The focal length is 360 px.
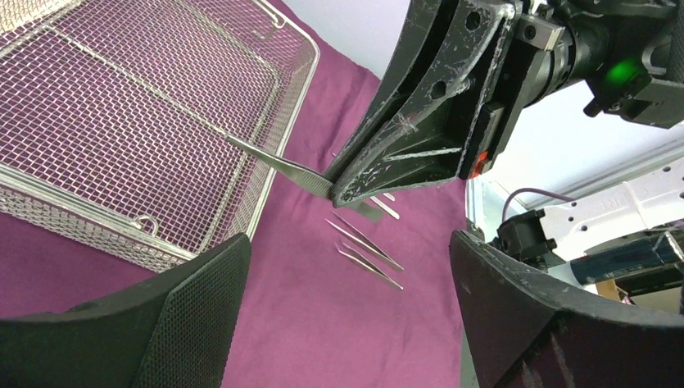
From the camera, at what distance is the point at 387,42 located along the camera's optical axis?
652 mm

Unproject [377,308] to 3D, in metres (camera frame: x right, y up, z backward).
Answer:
(0.043, -0.139, -0.428)

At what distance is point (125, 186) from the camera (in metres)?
0.309

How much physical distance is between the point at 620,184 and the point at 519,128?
1.060 feet

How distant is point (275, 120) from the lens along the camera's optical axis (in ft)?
1.467

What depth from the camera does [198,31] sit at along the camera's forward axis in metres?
0.444

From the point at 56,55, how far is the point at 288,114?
0.708 feet

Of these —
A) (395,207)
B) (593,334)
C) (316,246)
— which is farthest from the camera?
(395,207)

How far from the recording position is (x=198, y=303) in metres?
0.098

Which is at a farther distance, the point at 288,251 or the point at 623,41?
the point at 288,251

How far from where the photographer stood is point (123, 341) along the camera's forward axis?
6.7 cm

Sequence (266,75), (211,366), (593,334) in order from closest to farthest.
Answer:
(593,334) → (211,366) → (266,75)

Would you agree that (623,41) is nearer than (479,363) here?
No

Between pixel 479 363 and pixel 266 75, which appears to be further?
pixel 266 75

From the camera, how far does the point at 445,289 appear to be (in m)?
0.526

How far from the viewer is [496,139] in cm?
19.8

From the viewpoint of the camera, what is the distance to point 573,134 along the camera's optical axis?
28.26 inches

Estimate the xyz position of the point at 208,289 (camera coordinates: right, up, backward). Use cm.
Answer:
(-3.9, -2.8, -10.5)

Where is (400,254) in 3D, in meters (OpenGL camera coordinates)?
(0.084, -0.086, -0.500)

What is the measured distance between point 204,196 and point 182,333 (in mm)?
282

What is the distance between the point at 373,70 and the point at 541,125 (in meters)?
0.366

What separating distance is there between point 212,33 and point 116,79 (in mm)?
155

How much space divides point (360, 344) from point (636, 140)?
703 millimetres
